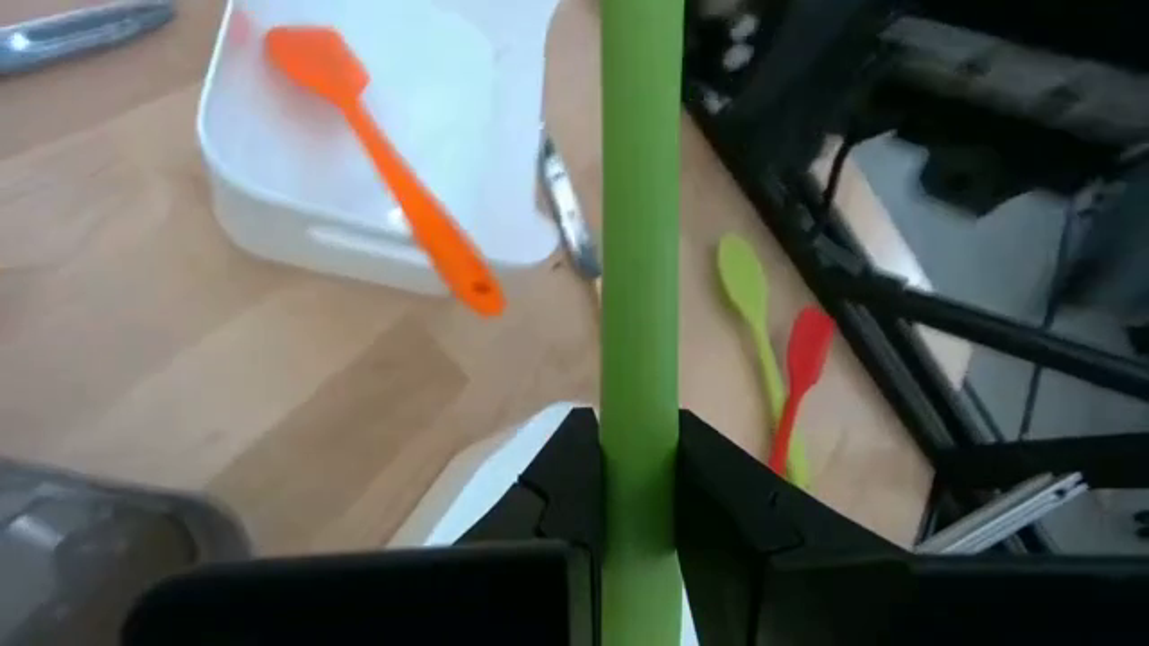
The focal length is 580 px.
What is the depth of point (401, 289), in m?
0.297
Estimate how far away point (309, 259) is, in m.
0.259
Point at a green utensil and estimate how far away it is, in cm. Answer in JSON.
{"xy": [641, 234], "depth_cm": 8.4}
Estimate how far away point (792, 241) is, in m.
0.484
